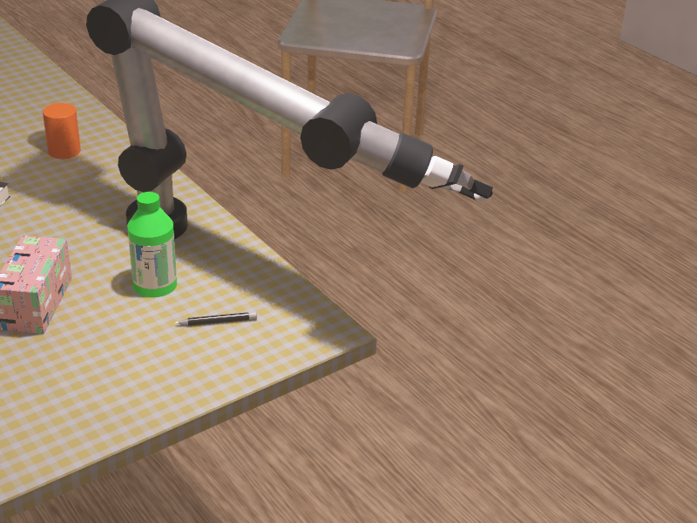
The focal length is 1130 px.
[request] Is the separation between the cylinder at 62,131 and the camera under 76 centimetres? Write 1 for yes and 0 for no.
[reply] 0
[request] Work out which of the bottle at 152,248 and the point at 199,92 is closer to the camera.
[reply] The bottle at 152,248.
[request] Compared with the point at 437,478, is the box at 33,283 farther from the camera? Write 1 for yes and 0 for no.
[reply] 0
